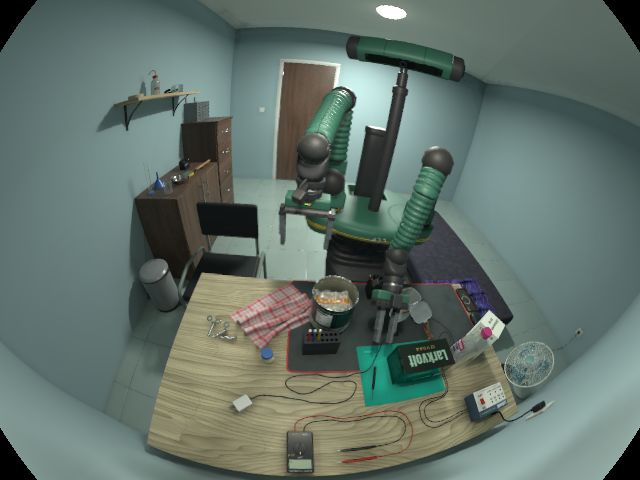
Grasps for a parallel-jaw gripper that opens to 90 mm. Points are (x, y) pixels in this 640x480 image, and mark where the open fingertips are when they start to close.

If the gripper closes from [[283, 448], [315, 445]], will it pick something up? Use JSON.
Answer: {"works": true}

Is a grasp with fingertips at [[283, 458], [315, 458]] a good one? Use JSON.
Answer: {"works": true}

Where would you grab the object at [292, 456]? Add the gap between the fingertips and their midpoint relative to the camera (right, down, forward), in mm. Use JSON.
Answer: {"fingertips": [[282, 451], [316, 452]], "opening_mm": 89, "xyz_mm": [-53, 552, 394]}

